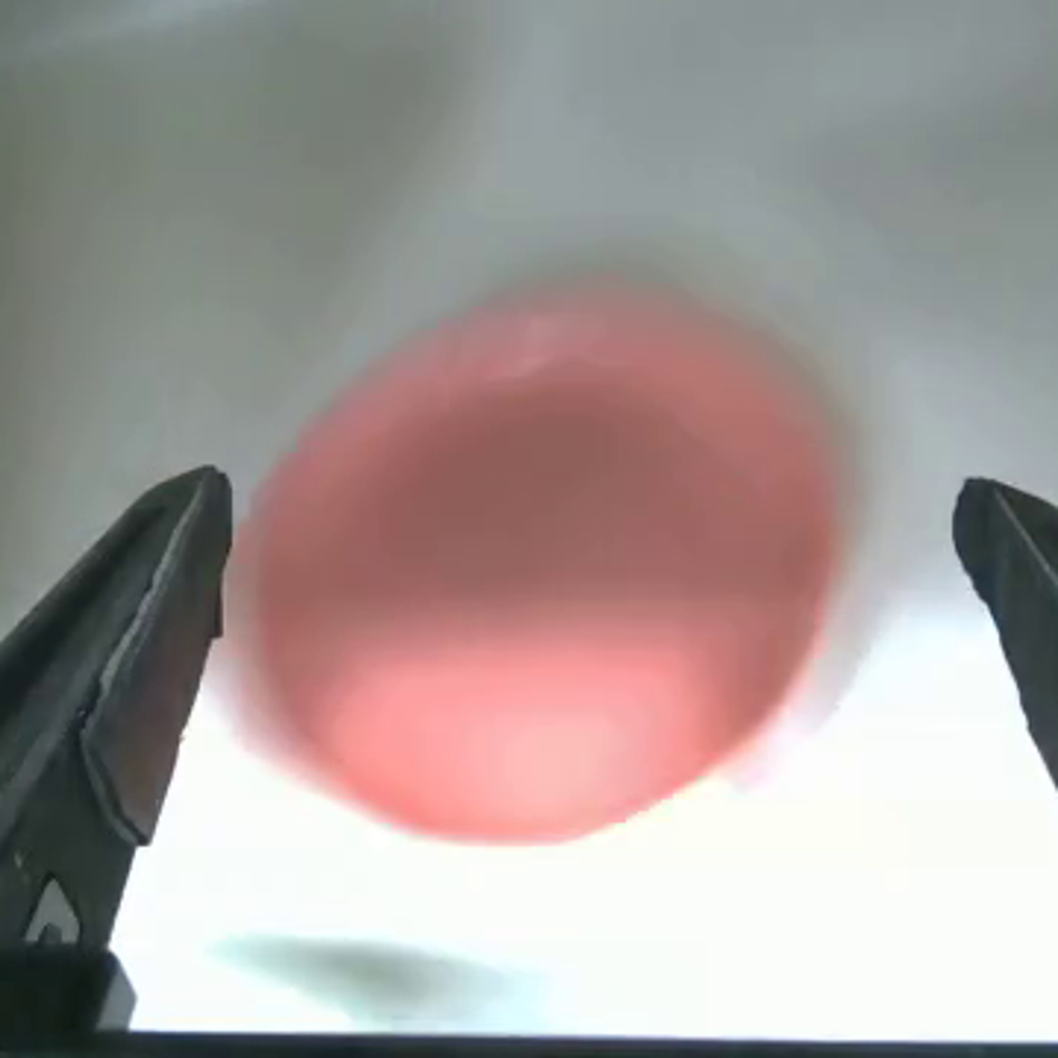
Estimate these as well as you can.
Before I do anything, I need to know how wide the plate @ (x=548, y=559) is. Measured across, the plate @ (x=548, y=559) comes to 7.6 inches.
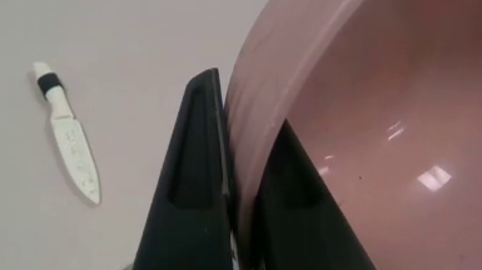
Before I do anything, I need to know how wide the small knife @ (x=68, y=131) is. Measured across, the small knife @ (x=68, y=131) comes to 1.1 inches.
